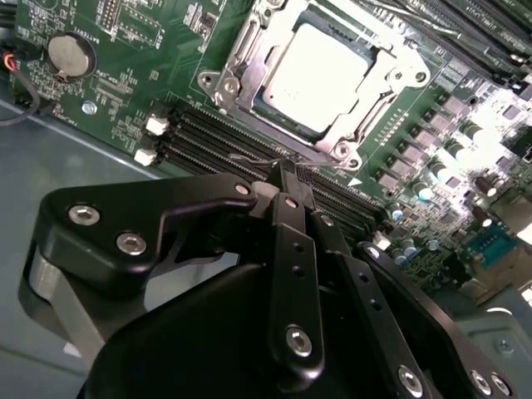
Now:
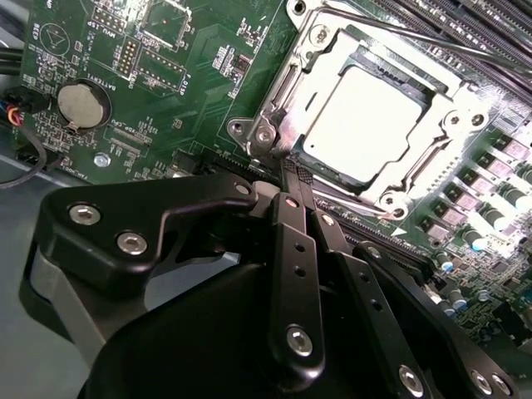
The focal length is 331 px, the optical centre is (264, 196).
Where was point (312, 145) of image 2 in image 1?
[271, 96]
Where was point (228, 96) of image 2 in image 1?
[198, 50]
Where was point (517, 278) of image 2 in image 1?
[463, 229]
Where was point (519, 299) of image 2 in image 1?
[466, 250]
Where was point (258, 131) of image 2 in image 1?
[224, 83]
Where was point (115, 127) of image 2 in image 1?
[100, 78]
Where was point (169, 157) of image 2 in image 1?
[148, 106]
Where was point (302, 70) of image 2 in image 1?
[260, 26]
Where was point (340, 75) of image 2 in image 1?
[293, 31]
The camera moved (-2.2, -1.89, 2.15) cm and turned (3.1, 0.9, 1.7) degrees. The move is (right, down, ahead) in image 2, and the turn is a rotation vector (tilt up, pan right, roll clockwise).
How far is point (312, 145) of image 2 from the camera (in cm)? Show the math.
Same point in image 1: (271, 96)
Lens distortion: small
With the camera's turn undone = (271, 96) rotated by (-3.1, -0.9, -1.7) degrees = (263, 115)
Parallax in x = 263 - 312 = -49 px
Pixels from centre = 263 - 264 = -1 px
Depth = (focal length * move right - pixels from centre * move ahead) / parallax = (331 * (-2.2) - (-1) * 2.15) / (-49) = (-728.2 - (-2.15)) / (-49) = -726.05 / (-49) = 14.8 cm
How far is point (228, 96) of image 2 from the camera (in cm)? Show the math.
Same point in image 1: (198, 50)
Lens distortion: small
With the camera's turn undone = (198, 50) rotated by (-3.1, -0.9, -1.7) degrees = (190, 73)
Parallax in x = 190 - 228 = -38 px
Pixels from centre = 190 - 264 = -74 px
Depth = (focal length * move right - pixels from centre * move ahead) / parallax = (331 * (-2.2) - (-74) * 2.15) / (-38) = (-728.2 - (-159.1)) / (-38) = -569.1 / (-38) = 15.0 cm
